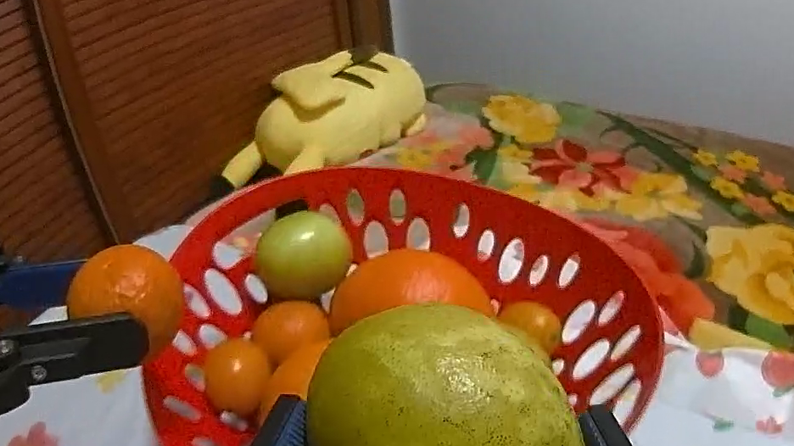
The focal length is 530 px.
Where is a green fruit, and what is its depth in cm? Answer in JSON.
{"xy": [444, 432], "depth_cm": 9.3}
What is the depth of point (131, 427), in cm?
28.4
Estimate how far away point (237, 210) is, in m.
0.287
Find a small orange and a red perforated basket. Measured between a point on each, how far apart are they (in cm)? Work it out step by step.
Small orange: pixel (406, 275), depth ~ 26.9 cm
Red perforated basket: pixel (524, 253), depth ~ 30.3 cm
Difference in the image plane ~ 6.7 cm
Depth difference = 30.3 - 26.9 = 3.4 cm
Distance = sqrt(difference in the image plane**2 + depth difference**2) = sqrt(6.7**2 + 3.4**2) = 7.5 cm
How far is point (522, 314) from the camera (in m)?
0.264
